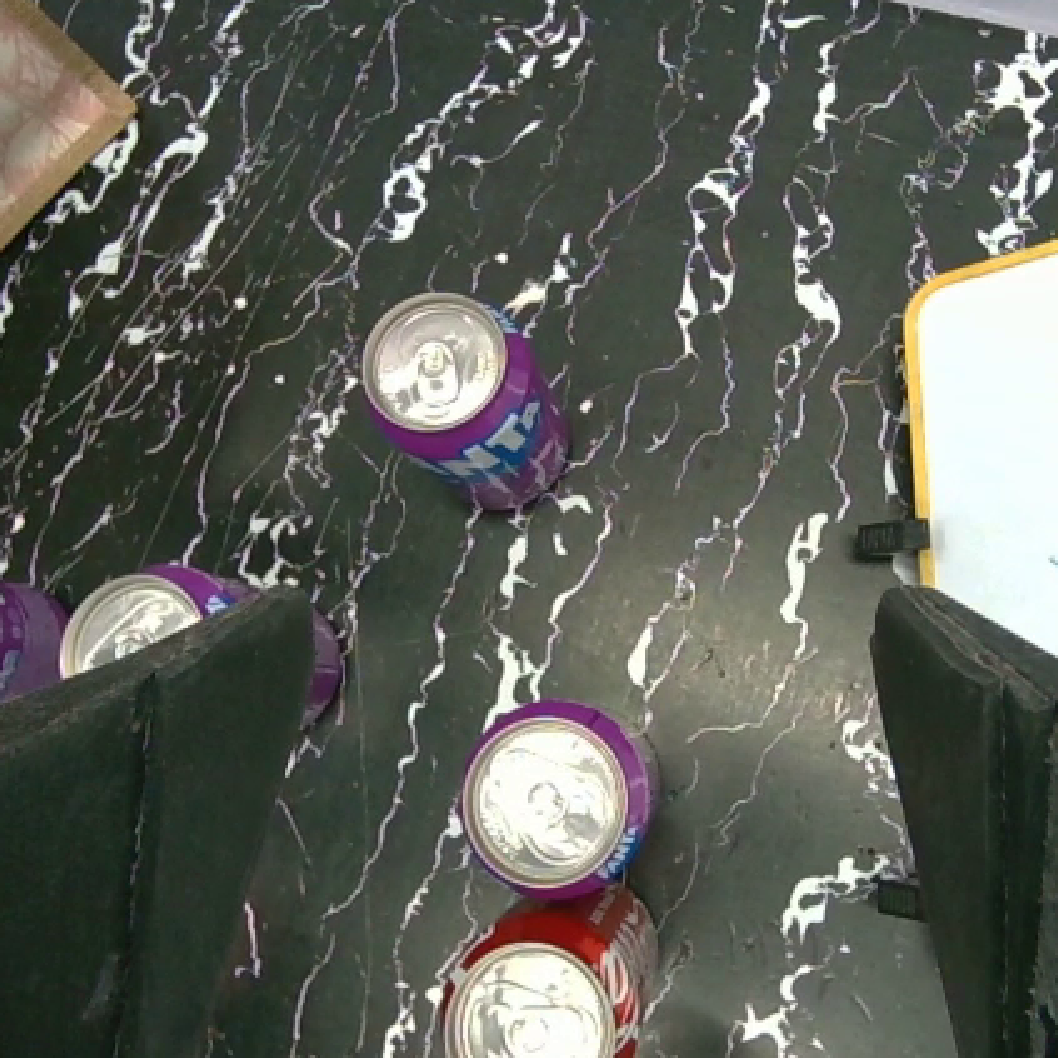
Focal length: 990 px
In this picture, how far from the camera is the purple can @ (458,393)?
a: 35.7 cm b: 76.8 cm
a
In this picture, how far from the camera is the red can @ (549,996)?
a: 44.0 cm b: 63.2 cm c: 30.6 cm d: 21.3 cm
c
I need the width of the purple can @ (458,393).
a: 13.0 cm b: 6.0 cm
b
